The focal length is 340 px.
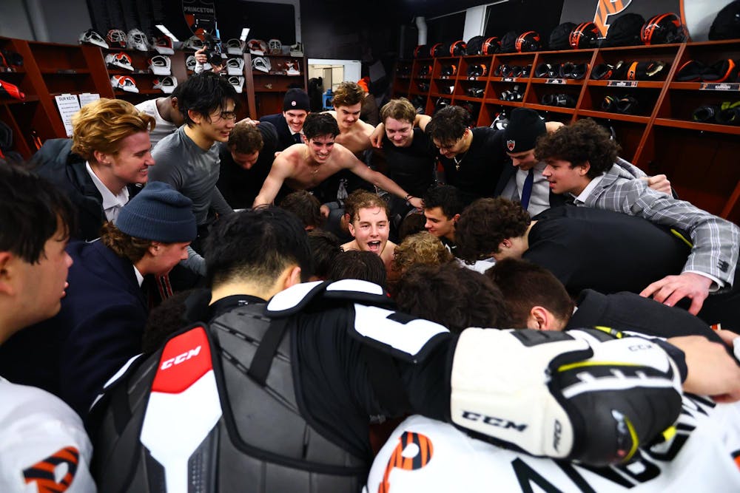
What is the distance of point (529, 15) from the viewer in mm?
6180

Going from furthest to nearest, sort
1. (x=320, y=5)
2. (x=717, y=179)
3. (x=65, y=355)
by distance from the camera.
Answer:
1. (x=320, y=5)
2. (x=717, y=179)
3. (x=65, y=355)

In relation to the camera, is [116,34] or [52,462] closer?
[52,462]

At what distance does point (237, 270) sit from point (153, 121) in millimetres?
1597

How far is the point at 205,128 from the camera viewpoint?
226cm

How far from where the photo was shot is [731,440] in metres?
0.68

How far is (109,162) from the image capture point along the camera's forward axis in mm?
1834

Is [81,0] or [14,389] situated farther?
[81,0]

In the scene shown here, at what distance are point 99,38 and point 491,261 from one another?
7.82 m

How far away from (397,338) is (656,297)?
4.93 feet

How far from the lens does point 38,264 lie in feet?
2.54

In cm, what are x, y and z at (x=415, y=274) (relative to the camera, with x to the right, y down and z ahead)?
(13, 8, 101)

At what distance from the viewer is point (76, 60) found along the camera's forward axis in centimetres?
595

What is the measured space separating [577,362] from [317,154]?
8.70ft

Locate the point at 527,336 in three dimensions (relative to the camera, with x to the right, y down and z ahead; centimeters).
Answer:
(33, 19, 72)

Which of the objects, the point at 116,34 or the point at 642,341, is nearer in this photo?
the point at 642,341

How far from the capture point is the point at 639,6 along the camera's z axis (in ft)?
14.5

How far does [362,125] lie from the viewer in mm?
4070

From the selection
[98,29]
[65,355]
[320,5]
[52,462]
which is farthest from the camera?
[320,5]

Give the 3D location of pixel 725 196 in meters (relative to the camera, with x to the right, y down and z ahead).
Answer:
(3.77, -0.53, 3.63)

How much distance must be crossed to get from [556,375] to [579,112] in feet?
16.0

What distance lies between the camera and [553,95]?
494 cm

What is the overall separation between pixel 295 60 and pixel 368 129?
5.67m
